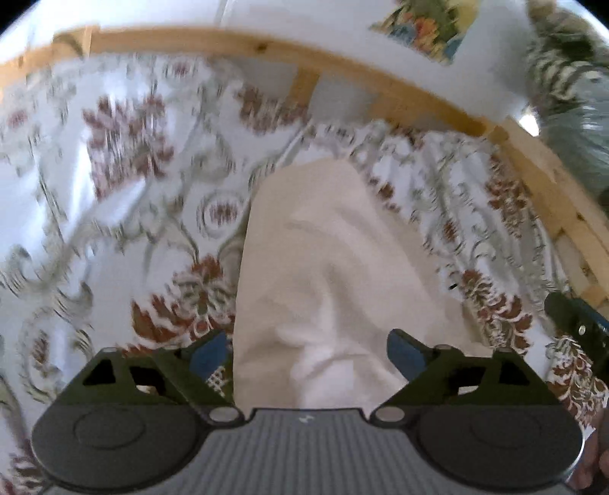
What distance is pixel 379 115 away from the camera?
56.9 cm

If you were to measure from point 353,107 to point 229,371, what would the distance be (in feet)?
1.885

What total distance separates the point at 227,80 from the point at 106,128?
26.4 cm

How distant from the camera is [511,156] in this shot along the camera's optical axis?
56.3 centimetres

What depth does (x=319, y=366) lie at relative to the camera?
0.182 meters

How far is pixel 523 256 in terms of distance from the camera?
45.4 centimetres

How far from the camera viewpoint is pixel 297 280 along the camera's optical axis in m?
0.217

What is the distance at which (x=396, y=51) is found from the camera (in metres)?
0.495

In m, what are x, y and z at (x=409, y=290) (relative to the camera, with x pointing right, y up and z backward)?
(0.098, -0.026, -0.257)

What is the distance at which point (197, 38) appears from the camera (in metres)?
0.386

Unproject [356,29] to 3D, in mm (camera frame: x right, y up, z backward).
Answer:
(110, 513, -454)

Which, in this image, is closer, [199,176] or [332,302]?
[332,302]

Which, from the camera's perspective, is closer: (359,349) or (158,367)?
(158,367)

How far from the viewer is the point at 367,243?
0.844 feet

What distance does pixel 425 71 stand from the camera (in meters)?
0.531

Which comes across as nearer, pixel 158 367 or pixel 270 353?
pixel 158 367

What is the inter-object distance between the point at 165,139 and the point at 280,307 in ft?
1.038

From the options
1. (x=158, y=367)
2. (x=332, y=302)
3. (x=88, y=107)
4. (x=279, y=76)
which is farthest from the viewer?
(x=279, y=76)

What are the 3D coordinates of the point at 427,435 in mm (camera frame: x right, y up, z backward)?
(26, -37, -49)

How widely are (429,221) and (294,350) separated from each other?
1.216 ft

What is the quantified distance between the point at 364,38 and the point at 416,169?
33.2cm

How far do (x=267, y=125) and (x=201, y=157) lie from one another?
0.161 metres

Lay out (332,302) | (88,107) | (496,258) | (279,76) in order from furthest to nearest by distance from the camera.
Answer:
(279,76)
(496,258)
(88,107)
(332,302)
